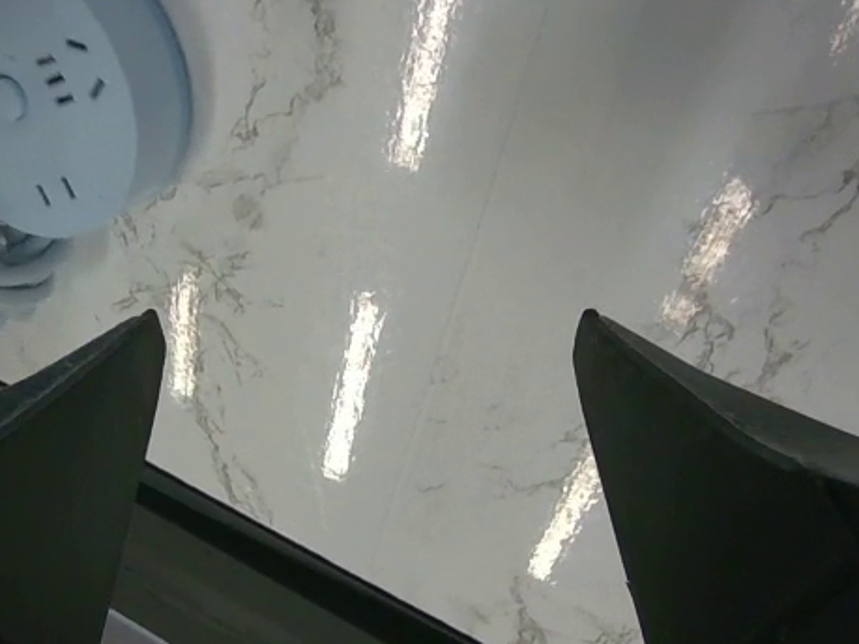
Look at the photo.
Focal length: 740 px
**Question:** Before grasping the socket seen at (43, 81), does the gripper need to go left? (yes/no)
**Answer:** Yes.

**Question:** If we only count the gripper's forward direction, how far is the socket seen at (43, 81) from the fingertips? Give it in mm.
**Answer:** Measured along the approach axis, the fingertips are short of the socket seen at (43, 81) by 102 mm.

